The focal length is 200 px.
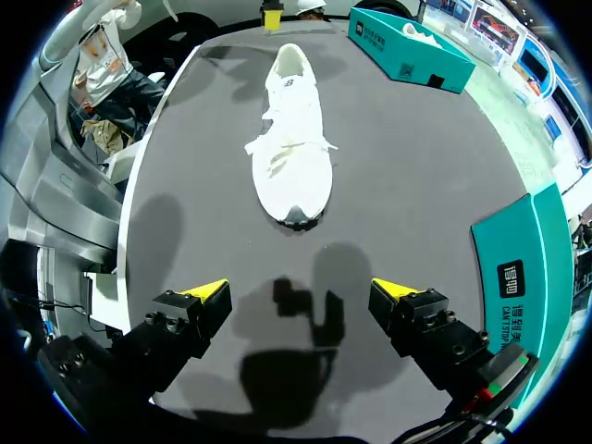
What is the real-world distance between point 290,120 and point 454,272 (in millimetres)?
317

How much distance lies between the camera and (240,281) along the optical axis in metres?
0.234

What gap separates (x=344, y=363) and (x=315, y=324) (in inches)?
2.74

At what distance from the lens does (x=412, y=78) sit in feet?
1.205

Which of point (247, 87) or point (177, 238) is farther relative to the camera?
point (247, 87)

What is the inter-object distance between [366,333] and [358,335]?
1.1 centimetres

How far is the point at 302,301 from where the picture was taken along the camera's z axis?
22.4cm

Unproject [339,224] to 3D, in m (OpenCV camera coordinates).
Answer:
(0.051, 0.015, 0.257)

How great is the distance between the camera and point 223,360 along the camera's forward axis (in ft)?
0.637

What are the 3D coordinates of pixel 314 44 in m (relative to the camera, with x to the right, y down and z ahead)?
(0.045, -0.554, 0.468)

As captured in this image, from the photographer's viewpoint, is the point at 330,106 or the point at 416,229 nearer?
the point at 416,229

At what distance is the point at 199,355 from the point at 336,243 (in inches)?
8.19

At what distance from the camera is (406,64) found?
1.075 feet

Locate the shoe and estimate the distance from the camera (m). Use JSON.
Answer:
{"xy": [291, 139], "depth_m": 0.206}

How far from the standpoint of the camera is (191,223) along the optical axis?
264 mm

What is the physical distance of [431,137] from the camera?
31.1 centimetres

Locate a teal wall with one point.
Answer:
(522, 268)

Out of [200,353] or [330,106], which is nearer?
[200,353]

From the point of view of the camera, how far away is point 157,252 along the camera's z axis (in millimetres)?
249
